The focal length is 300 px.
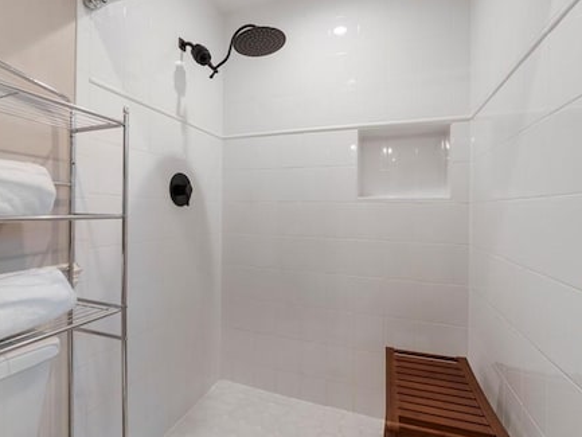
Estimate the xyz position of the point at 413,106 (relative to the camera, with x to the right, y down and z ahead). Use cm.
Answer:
(60, -55, 156)

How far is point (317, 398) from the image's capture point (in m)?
1.69

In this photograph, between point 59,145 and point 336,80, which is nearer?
point 59,145

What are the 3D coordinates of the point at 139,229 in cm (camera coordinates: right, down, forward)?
(-65, 5, 125)

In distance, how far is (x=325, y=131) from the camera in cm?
167

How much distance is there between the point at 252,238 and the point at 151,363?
0.82 m

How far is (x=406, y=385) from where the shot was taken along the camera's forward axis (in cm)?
115

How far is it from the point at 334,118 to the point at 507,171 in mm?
878

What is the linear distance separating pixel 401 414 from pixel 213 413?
1072 millimetres

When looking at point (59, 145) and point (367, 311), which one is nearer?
point (59, 145)

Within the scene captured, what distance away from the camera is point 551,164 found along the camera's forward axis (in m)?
0.75

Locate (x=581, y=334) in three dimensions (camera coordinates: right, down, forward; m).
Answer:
(0.56, 0.23, 0.63)

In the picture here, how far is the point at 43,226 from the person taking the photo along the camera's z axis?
35.0 inches

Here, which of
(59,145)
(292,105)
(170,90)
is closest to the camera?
(59,145)

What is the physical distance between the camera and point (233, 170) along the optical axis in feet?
6.06

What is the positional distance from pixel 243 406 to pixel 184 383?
0.36 m

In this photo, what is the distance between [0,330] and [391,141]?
1.72 meters

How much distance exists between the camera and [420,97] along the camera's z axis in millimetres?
1549

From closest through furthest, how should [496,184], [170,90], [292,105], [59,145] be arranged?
1. [59,145]
2. [496,184]
3. [170,90]
4. [292,105]

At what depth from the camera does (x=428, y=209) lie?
1.54 m

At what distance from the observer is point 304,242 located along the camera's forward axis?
1718 mm

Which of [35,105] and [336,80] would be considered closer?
[35,105]

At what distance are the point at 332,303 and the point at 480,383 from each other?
0.70 metres
